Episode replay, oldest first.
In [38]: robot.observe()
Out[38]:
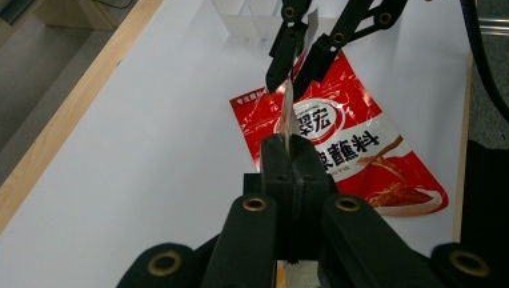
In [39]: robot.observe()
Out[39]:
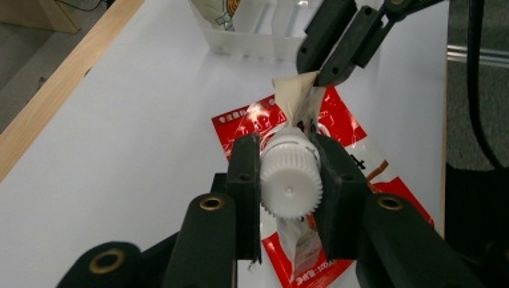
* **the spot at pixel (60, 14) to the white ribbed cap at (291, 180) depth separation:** 51.3 inches
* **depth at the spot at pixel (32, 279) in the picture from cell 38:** 13.1 inches
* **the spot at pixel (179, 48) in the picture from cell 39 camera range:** 17.4 inches
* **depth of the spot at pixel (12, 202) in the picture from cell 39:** 13.5 inches
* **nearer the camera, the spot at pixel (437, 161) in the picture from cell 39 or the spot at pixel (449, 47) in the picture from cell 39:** the spot at pixel (437, 161) in the picture from cell 39
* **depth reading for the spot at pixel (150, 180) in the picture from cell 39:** 13.2 inches
